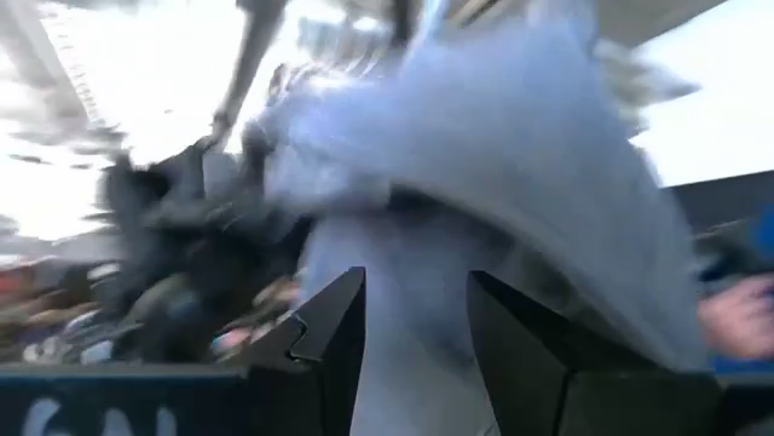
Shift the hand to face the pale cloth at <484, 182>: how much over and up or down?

0.5 inches to the right, then 1.2 inches up.

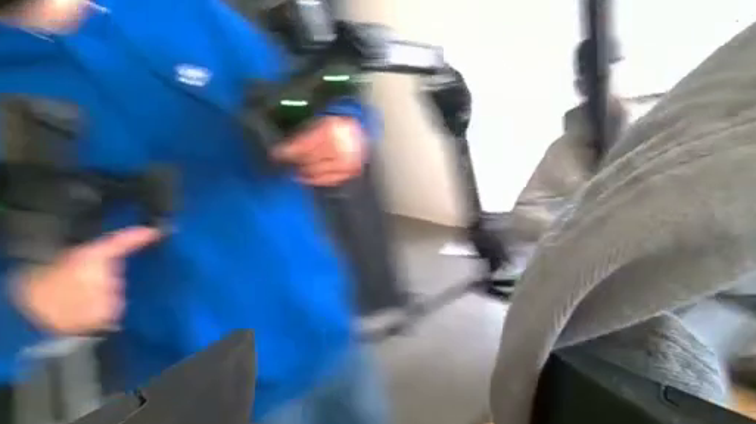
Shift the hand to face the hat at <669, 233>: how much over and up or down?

1.8 inches to the right, then 1.3 inches up.

